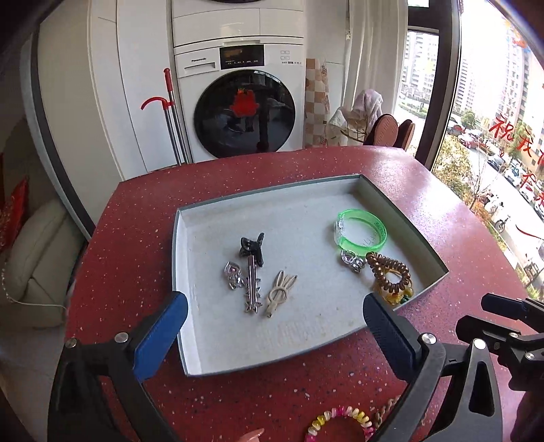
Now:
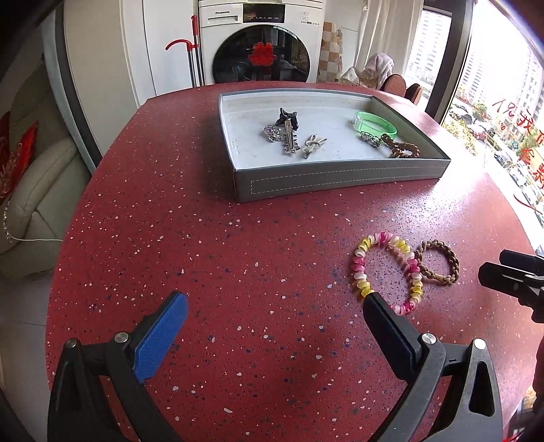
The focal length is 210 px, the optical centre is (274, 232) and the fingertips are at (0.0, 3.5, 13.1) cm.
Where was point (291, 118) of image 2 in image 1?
[254, 250]
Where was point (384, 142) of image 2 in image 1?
[367, 264]
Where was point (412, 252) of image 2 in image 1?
[368, 423]
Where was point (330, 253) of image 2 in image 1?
[283, 433]
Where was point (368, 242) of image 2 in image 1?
[321, 420]
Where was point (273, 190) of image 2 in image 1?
[232, 368]
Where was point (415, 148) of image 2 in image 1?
[405, 269]
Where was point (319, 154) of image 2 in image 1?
[285, 307]
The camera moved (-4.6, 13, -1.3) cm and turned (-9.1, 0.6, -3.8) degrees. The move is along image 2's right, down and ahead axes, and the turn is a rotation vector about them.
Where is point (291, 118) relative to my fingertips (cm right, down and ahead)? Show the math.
In image 1: (254, 250)
Lens distortion: too large to triangulate
Estimated depth ~ 24.5 cm
Right of the camera ~ 2.3 cm
Down from the camera ~ -14.9 cm
Offset = (right, down, depth) - fingertips = (2.3, -14.9, 24.5) - (0.0, 3.5, 13.1) = (2.3, -18.4, 11.4) cm
Between the fingers? no
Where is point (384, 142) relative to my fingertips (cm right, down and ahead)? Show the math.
In image 1: (367, 264)
Lens distortion: too large to triangulate
Estimated depth ~ 25.0 cm
Right of the camera ~ 15.6 cm
Down from the camera ~ -12.8 cm
Offset = (right, down, depth) - fingertips = (15.6, -12.8, 25.0) - (0.0, 3.5, 13.1) = (15.6, -16.3, 11.9) cm
Between the fingers? no
